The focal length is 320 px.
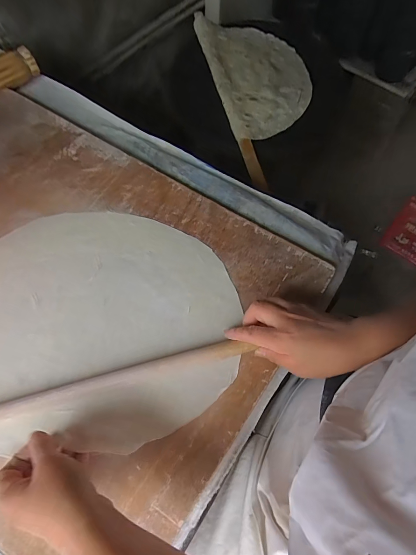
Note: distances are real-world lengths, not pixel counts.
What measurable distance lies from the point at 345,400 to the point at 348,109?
1.14 metres

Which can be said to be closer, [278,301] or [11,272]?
[278,301]

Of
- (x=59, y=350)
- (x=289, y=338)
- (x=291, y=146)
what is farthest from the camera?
(x=291, y=146)

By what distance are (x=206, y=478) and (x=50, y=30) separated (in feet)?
2.92

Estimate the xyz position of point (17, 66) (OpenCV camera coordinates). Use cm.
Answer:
(-30.3, -33.2, 61.3)

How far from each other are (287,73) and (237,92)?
0.418 feet

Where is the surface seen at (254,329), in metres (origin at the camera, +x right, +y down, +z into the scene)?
(0.052, 0.059, 0.341)

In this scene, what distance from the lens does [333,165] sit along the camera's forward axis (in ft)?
4.29

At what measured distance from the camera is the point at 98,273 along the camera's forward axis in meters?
0.44

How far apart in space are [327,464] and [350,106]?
1.21m

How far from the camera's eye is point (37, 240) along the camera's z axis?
1.520 ft

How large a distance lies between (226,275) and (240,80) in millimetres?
513

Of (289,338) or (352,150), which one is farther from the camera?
(352,150)

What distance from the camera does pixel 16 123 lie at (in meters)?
0.57

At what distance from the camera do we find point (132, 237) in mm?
460

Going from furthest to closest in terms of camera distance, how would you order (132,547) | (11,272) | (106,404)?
(11,272)
(106,404)
(132,547)

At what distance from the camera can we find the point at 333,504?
16.2cm

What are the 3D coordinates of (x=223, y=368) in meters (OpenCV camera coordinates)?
(0.019, 0.108, 0.365)

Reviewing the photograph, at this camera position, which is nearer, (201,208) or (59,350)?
(59,350)

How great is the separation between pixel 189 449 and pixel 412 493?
238 millimetres

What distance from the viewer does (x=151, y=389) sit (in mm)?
355

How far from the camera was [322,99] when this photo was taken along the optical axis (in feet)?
3.56

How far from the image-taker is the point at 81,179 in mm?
511
